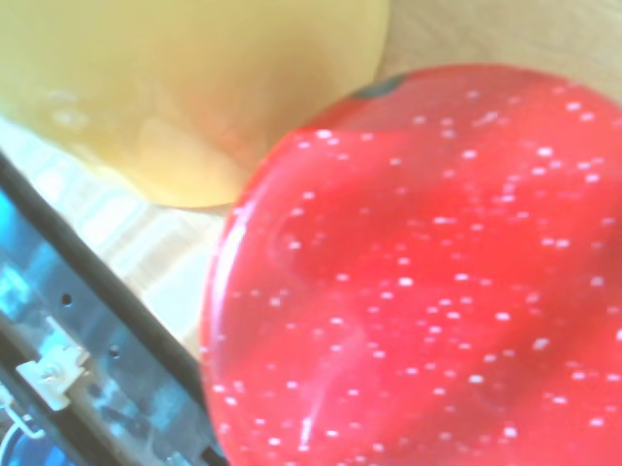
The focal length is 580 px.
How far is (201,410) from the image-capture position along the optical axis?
0.796ft

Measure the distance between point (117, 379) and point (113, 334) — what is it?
20 mm

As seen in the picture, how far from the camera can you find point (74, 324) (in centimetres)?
25.2

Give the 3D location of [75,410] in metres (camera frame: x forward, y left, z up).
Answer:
(0.260, 0.108, -0.077)

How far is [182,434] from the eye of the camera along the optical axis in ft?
0.81

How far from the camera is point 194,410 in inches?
9.59

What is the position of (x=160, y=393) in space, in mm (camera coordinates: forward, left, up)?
(248, 67, -67)

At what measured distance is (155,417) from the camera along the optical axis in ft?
0.82

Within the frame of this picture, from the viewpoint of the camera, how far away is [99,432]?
260mm

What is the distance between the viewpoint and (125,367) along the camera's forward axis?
25.0 cm

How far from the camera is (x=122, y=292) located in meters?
0.25

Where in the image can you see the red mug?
(429, 281)
